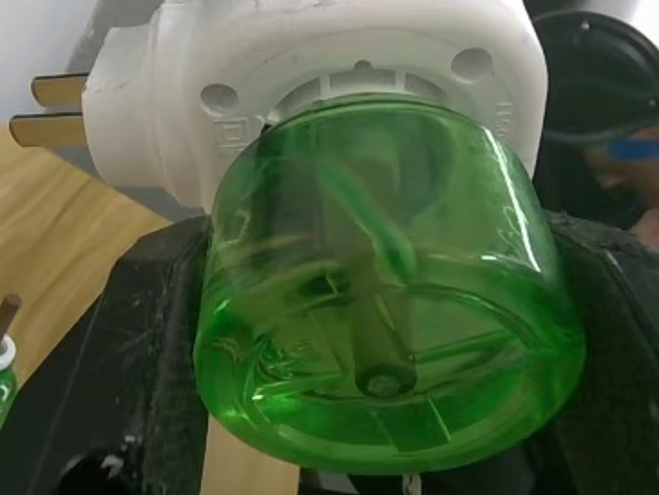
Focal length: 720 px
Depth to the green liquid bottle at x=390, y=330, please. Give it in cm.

7.4cm

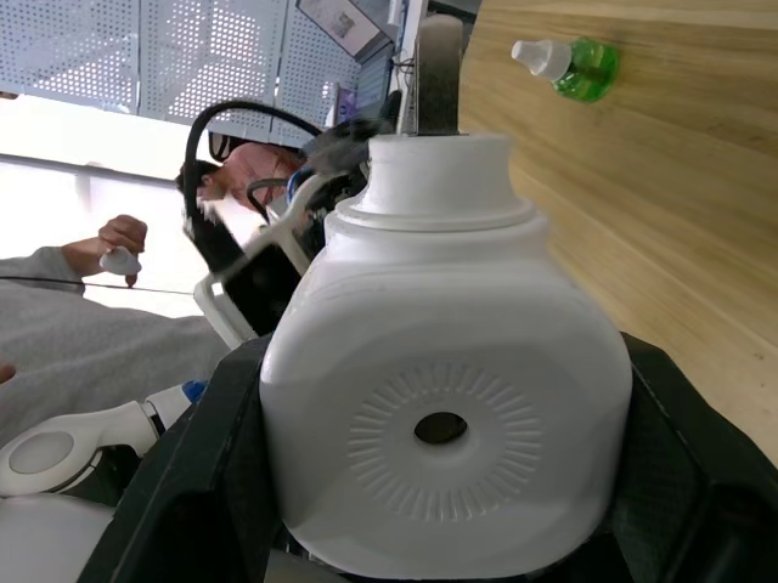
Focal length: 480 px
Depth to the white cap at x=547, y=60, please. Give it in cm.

35.4cm

